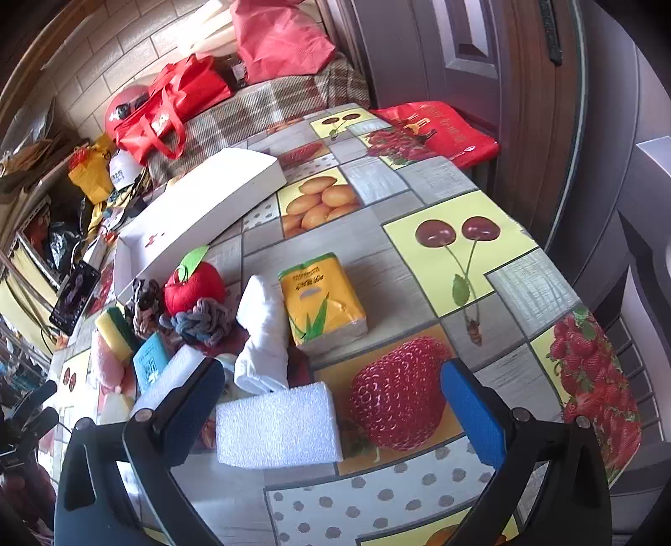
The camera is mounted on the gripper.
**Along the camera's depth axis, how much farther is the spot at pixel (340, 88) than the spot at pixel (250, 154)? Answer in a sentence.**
The extra depth of the spot at pixel (340, 88) over the spot at pixel (250, 154) is 17.3 cm.

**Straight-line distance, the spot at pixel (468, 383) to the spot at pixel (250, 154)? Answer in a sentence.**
Between the spot at pixel (468, 383) and the spot at pixel (250, 154), the distance is 46.7 cm.

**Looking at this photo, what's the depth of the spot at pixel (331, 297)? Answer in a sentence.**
In this image, the depth of the spot at pixel (331, 297) is roughly 18.9 cm.

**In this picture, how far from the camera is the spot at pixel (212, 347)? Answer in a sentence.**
Measured from the camera, the spot at pixel (212, 347) is 22.5 cm away.

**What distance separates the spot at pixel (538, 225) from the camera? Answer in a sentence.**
The distance from the camera to the spot at pixel (538, 225) is 30.7 cm.

